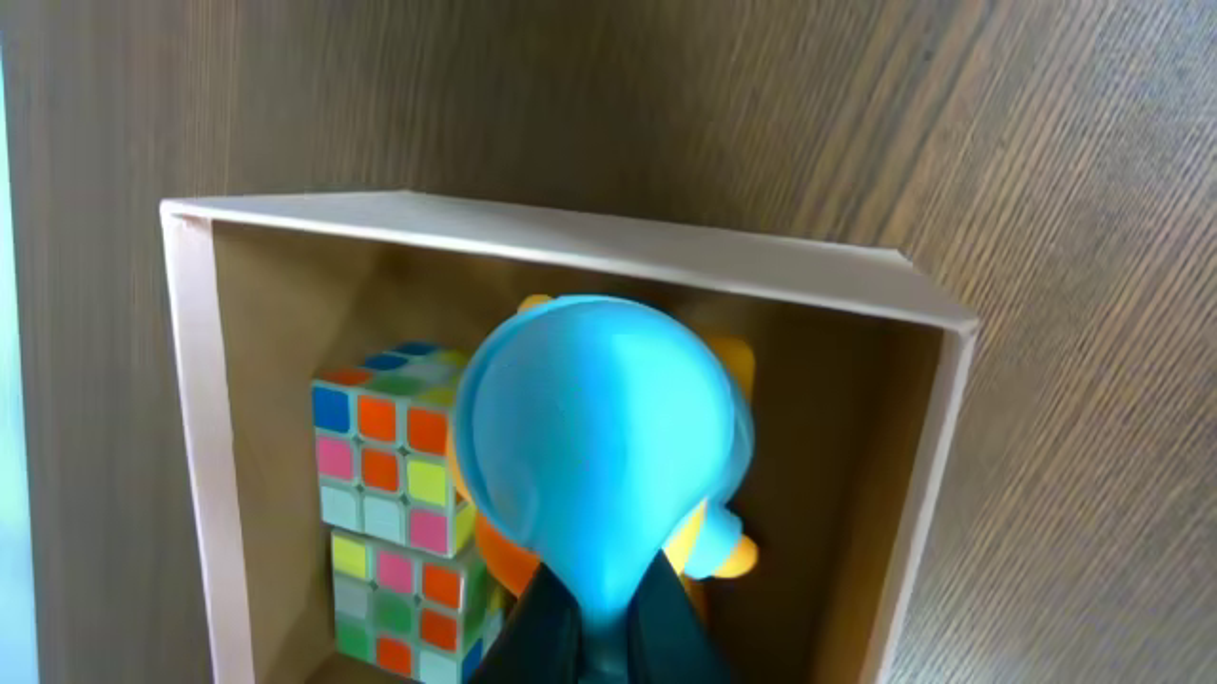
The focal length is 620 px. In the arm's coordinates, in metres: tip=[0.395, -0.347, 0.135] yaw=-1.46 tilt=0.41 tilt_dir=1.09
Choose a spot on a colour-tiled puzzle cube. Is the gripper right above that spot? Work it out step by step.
Colour-tiled puzzle cube: pixel (383, 401)
Spot straight below the gripper: (737, 356)
Gap right in the picture ≈ -0.106 m
Gap up in the picture ≈ -0.012 m
Picture right, in the arm's axes = (cos(yaw), sin(yaw)) = (cos(-1.46), sin(-1.46)) = (0.111, -0.994)
Picture up, in the arm's axes = (-sin(yaw), cos(yaw)) = (0.994, 0.111)
Move = gap right · picture right + gap up · picture up = -0.106 · (0.111, -0.994) + (-0.012) · (0.994, 0.111) = (-0.024, 0.104) m
New position = tip + move = (0.395, -0.347) + (-0.024, 0.104) = (0.371, -0.243) m
Length of the move = √((-0.024)² + 0.104²) = 0.107 m
Lined up (within 0.02 m)? 0.107 ≥ 0.02, so no
